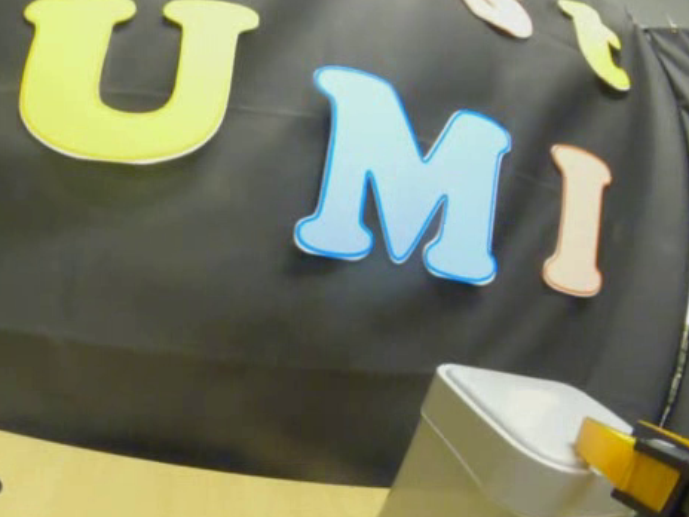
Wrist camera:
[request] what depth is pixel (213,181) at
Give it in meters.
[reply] About 0.601 meters from the camera.
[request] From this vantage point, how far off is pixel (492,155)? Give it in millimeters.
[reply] 733 millimeters, roughly.
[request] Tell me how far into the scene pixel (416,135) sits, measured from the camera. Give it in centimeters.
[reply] The camera is 69.5 centimeters from pixel (416,135).
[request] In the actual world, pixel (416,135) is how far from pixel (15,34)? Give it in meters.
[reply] Around 0.595 meters.
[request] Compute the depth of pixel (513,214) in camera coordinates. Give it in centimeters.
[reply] It's roughly 76.4 centimeters from the lens.
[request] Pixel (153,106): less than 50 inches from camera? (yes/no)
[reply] Yes
